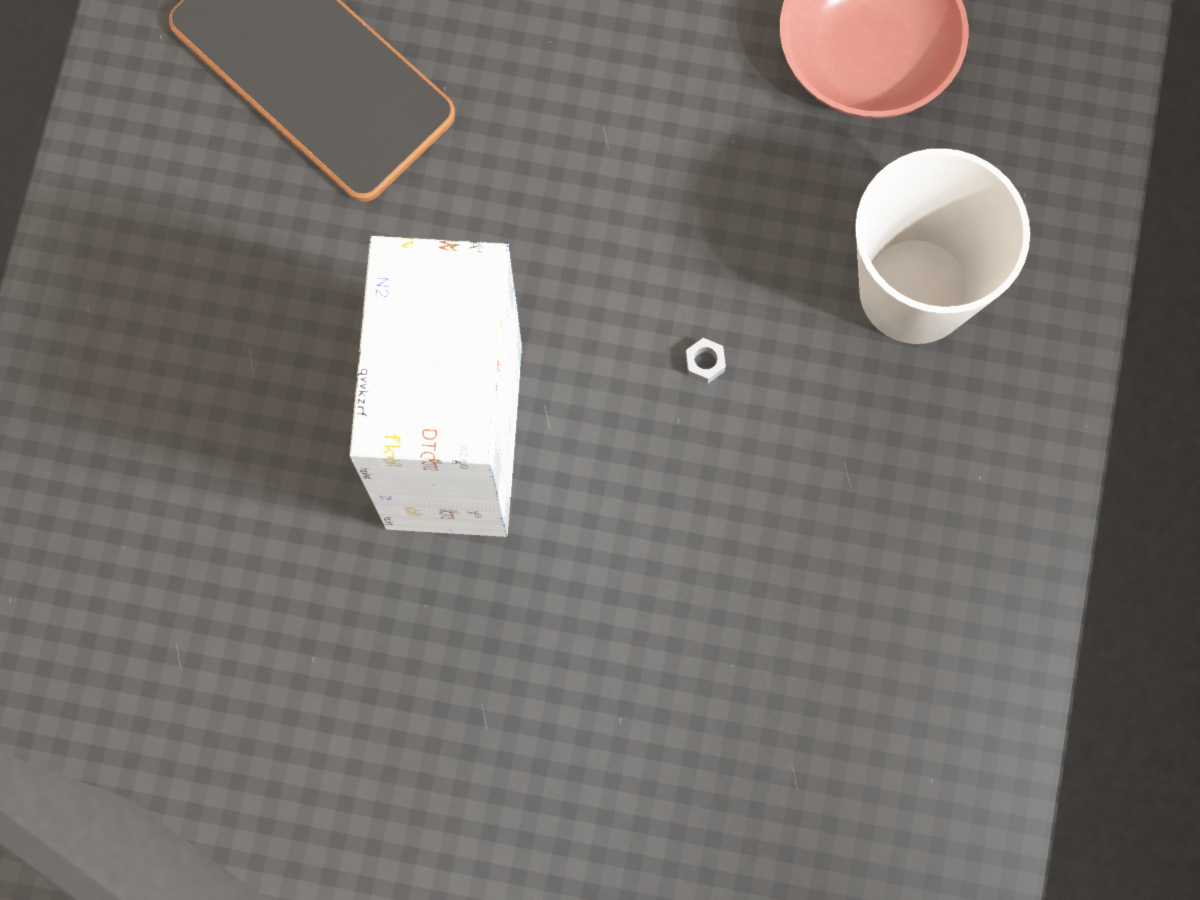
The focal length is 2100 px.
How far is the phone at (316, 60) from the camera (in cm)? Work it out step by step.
Real size ≈ 7.6 cm
Endpoints: (264, 117), (358, 16)
Size in the image = √((358 - 264)² + (117 - 16)²) = 138 px
Depth = focal length · real size / size in the image = 2100 · 7.6 / 138 = 115.7 cm
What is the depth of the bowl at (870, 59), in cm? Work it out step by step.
Real size ≈ 9.4 cm
Endpoints: (786, 59), (963, 59)
Size in the image = 963 - 786 = 177 px
Depth = focal length · real size / size in the image = 2100 · 9.4 / 177 = 111.5 cm
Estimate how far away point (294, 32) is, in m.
1.14
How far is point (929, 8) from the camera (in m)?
1.14
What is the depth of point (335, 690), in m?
1.06
